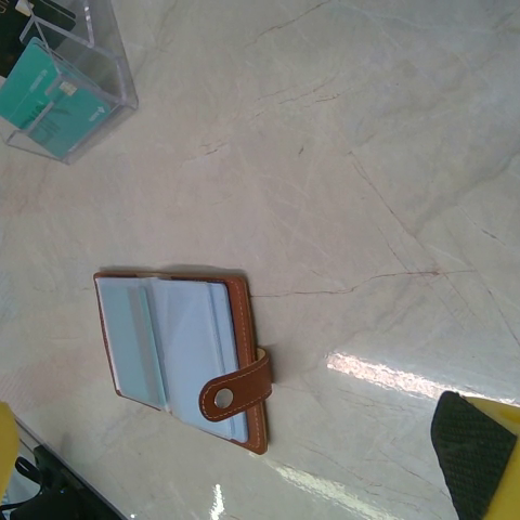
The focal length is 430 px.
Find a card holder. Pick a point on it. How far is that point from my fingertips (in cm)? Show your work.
Where the fingertips would meet: at (227, 421), depth ≈ 9.3 cm
Card holder: at (177, 358), depth ≈ 27.0 cm
Forward = object depth - fingertip depth = 27.0 - 9.3 = 17.7 cm
Right of the fingertips ≈ -2.9 cm
Down from the fingertips ≈ 2.6 cm
Distance = sqrt(forward^2 + right^2 + down^2) = sqrt(17.7^2 + (-2.9)^2 + 2.6^2) = 18.1 cm
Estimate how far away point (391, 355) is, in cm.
18.0
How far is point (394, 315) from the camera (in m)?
0.176
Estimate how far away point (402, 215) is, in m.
0.165
